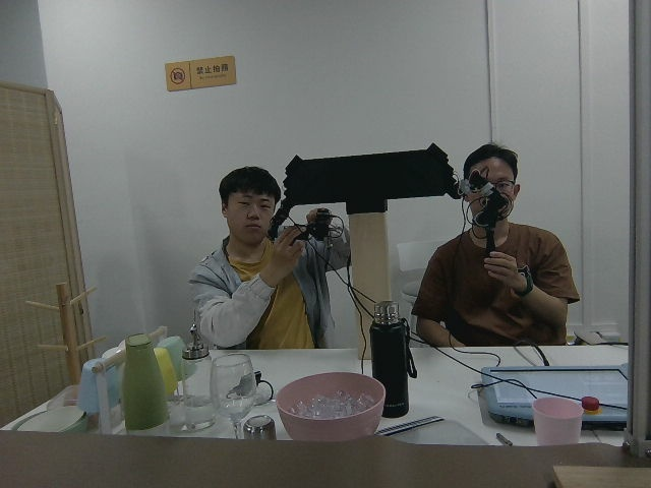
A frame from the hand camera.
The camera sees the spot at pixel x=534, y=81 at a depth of 2334 millimeters.
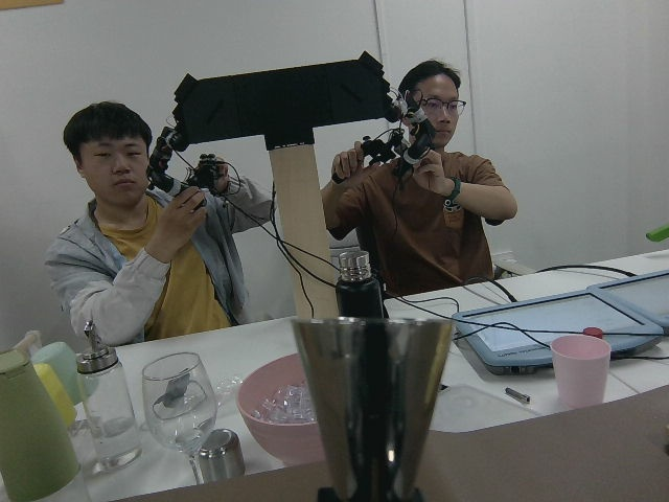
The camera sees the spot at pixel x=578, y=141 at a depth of 2500 millimeters.
